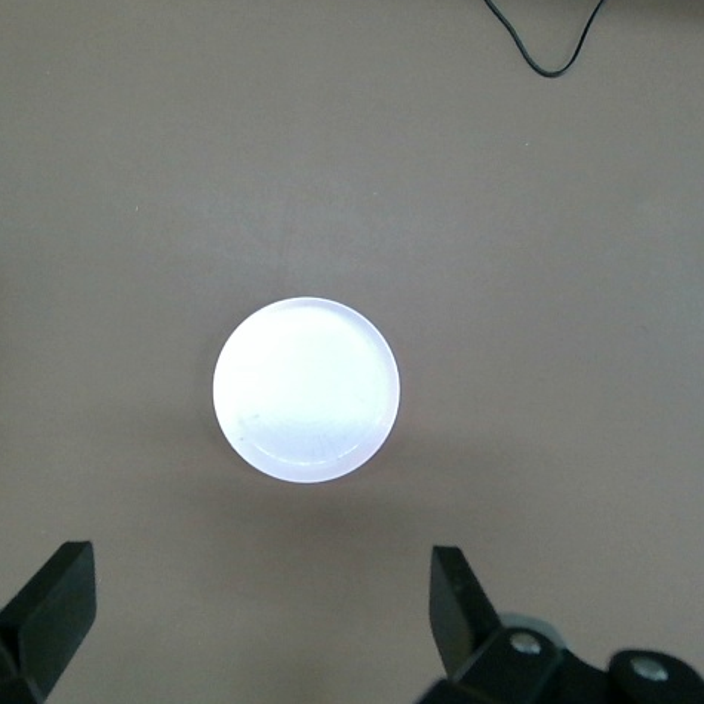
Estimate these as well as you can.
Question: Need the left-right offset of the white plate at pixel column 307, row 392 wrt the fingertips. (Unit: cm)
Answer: From here, 1.6 cm right.

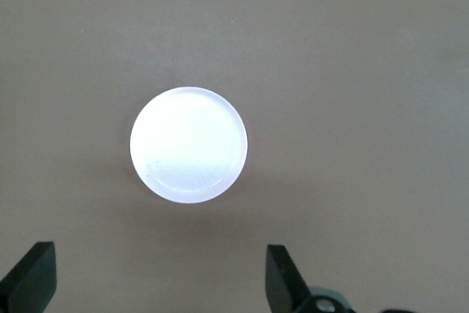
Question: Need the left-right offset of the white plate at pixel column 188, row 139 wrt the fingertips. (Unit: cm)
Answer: From here, 1.6 cm right.

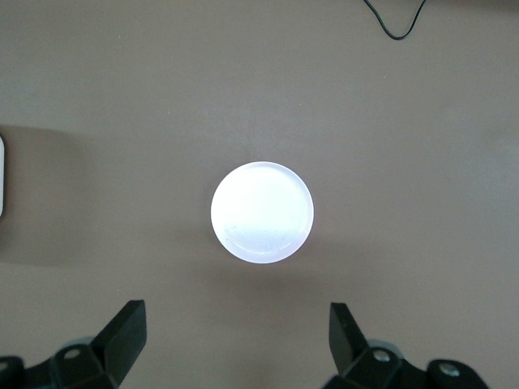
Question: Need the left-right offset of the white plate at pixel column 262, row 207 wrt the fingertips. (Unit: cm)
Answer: From here, 1.6 cm right.

